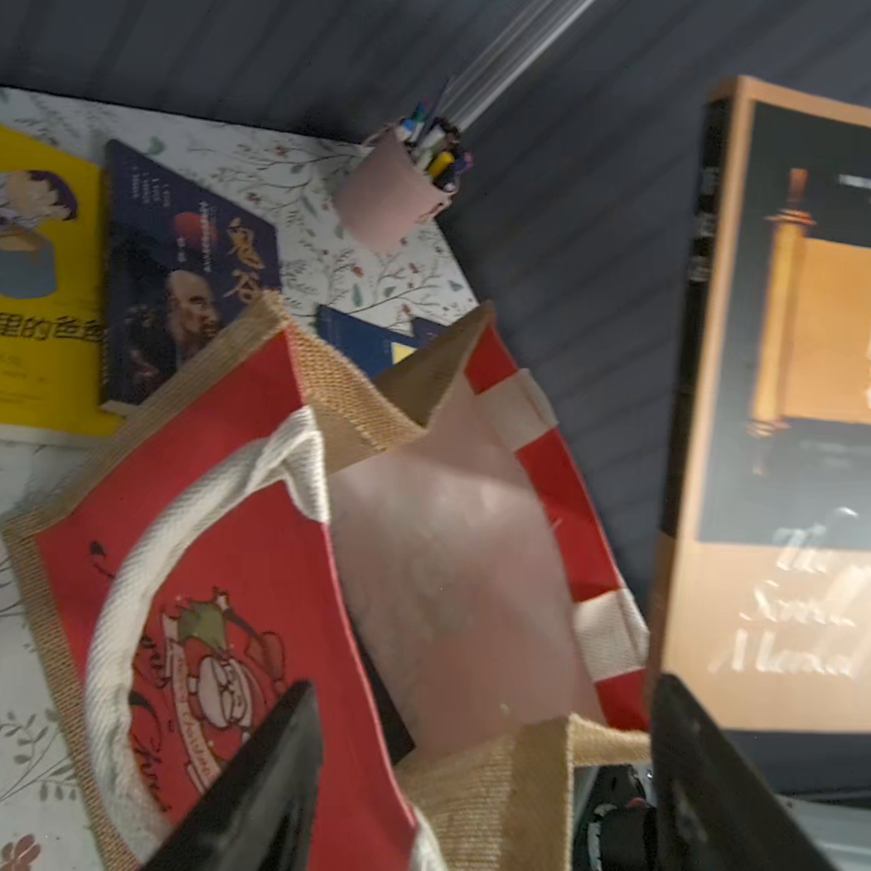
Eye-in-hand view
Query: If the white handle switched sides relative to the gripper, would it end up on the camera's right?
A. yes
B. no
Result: A
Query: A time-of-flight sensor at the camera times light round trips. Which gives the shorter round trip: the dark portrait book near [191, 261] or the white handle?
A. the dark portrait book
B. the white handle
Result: B
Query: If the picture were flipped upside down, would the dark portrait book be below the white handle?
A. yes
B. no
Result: A
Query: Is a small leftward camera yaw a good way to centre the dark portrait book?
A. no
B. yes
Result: B
